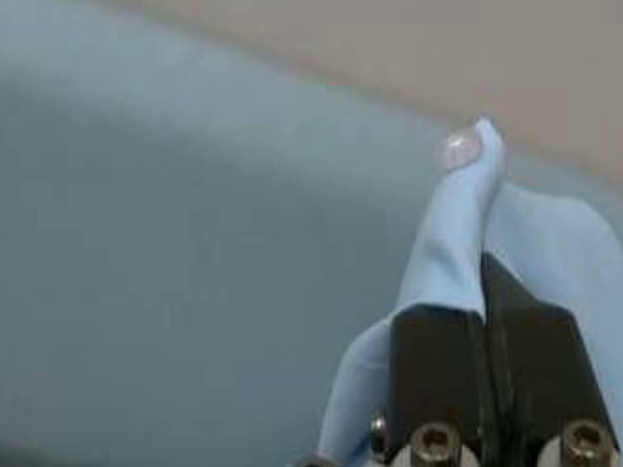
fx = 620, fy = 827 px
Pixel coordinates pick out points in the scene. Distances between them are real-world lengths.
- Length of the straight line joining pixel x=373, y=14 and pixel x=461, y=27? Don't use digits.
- nine centimetres
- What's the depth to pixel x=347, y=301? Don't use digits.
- sixty-two centimetres
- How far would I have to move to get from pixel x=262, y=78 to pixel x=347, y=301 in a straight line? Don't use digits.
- nineteen centimetres
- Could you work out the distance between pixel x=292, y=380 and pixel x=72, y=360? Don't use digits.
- twenty-three centimetres
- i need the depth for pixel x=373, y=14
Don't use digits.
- sixty-one centimetres
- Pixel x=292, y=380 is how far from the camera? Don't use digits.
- sixty-seven centimetres
